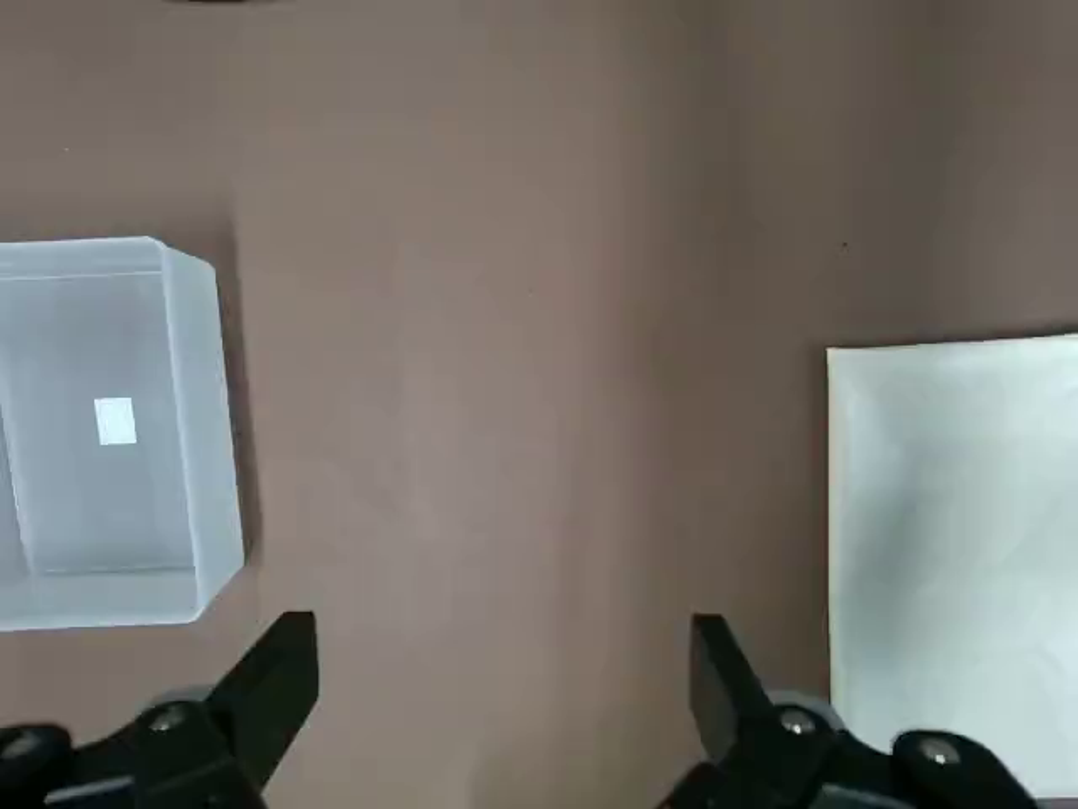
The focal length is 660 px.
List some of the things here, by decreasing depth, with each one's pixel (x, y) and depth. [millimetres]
1. clear plastic container: [118, 484], 640 mm
2. white cloth: [954, 494], 638 mm

